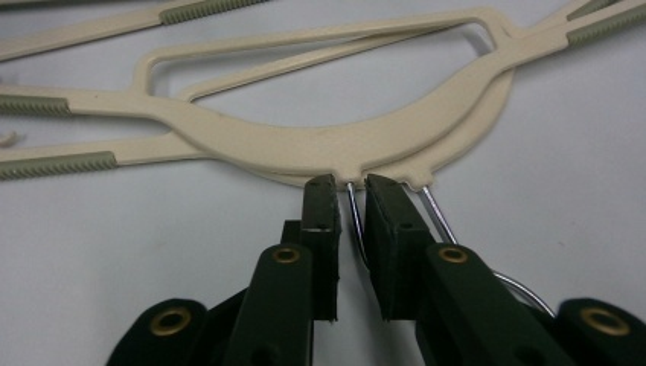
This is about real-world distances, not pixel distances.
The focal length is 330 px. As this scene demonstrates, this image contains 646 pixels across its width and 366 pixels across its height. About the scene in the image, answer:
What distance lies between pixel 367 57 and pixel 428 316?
0.377 ft

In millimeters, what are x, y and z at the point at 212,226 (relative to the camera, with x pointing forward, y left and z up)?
(112, 37, -15)

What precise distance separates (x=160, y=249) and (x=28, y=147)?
72mm

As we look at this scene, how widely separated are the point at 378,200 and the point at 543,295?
0.06m

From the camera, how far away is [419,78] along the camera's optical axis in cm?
14.0

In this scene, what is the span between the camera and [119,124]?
131 mm

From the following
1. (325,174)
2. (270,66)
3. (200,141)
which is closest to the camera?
(325,174)

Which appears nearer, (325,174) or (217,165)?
(325,174)

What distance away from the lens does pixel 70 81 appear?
0.14 meters

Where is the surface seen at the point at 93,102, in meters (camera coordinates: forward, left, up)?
(0.128, 0.089, 0.031)

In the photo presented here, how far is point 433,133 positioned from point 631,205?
71mm

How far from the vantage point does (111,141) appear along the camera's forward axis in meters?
0.12

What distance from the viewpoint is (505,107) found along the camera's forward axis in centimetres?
13.3

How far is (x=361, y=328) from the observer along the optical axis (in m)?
0.10

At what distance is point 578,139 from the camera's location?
0.12 metres

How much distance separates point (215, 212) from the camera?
0.11 m

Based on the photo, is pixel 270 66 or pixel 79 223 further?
pixel 270 66
